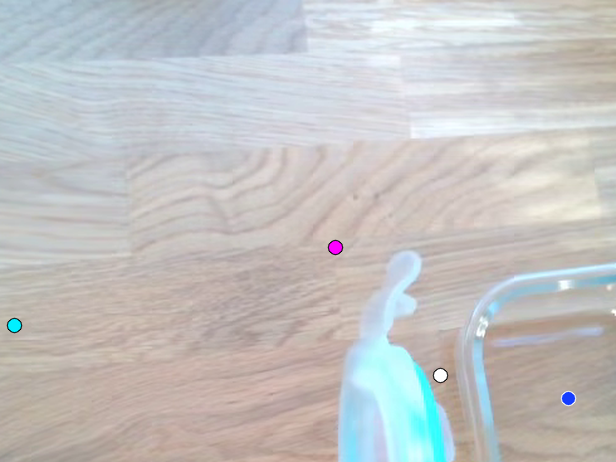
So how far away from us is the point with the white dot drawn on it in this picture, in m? 0.386 m.
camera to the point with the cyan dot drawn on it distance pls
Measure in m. 0.354 m.
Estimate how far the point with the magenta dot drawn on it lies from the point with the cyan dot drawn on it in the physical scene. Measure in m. 0.161 m.
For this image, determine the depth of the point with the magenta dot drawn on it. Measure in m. 0.389 m.
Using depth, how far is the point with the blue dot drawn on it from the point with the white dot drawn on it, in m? 0.068 m.
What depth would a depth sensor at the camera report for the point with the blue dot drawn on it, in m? 0.394 m.
